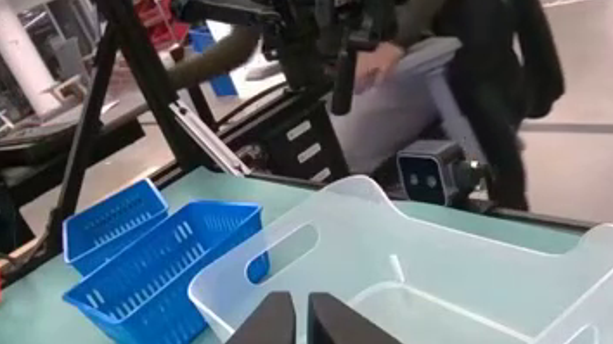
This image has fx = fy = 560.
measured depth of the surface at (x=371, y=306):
38 centimeters.
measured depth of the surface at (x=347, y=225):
39 centimeters.
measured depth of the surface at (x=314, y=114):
92 centimeters.
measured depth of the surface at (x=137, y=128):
79 centimeters.
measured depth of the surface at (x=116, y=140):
79 centimeters.
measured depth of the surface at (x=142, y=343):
40 centimeters.
